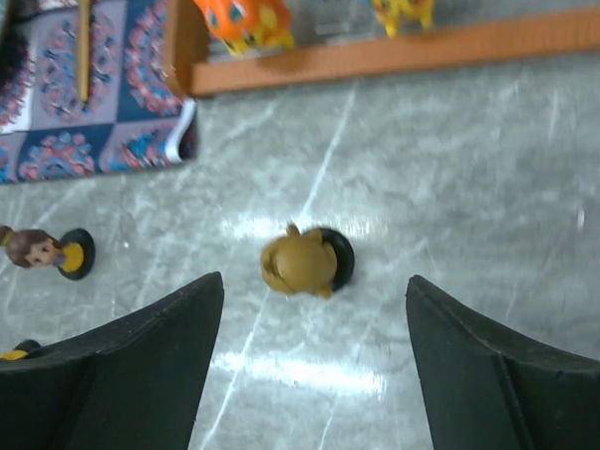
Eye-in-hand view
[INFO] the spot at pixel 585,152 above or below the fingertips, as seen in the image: Above
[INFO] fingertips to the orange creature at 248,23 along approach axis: 14.8 cm
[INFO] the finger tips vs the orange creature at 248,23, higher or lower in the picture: Lower
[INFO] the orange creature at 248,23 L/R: Left
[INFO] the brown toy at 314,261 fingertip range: 6.8 cm
